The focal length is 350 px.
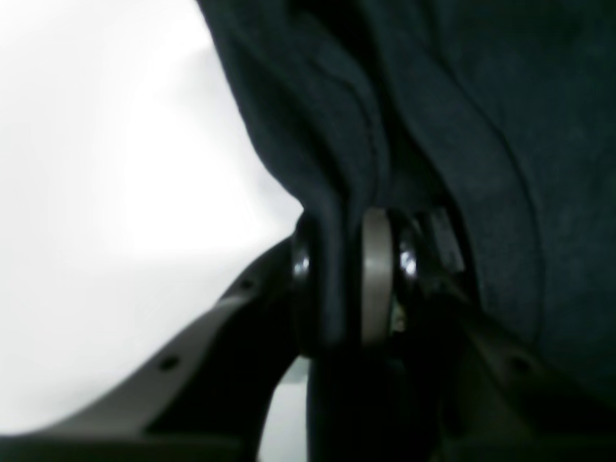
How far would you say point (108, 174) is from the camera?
18.8 centimetres

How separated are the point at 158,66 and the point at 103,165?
0.057 metres

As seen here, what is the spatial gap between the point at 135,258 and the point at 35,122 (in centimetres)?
8.3

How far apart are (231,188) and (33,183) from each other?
0.104 metres

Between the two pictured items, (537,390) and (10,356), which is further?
(10,356)

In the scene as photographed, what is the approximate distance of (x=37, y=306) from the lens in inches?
8.10

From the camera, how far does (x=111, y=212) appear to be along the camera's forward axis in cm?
19.0

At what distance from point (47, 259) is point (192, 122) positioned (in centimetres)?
10.8

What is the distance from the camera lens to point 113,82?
0.179m

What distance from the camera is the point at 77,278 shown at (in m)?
0.198

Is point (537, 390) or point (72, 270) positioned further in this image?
point (72, 270)

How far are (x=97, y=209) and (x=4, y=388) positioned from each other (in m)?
0.128

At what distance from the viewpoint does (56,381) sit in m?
0.214

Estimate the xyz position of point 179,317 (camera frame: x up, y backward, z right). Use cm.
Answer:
(-4.6, -19.6, -6.8)

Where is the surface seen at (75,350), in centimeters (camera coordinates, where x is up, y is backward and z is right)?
(-6.7, -20.7, -12.8)

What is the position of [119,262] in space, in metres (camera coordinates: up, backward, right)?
(-0.016, -0.194, -0.098)

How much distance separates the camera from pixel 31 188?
0.195 metres

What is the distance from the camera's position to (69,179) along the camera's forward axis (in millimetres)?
191

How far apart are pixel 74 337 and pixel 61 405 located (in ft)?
0.155

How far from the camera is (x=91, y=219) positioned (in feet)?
0.630

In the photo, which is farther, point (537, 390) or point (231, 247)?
point (231, 247)
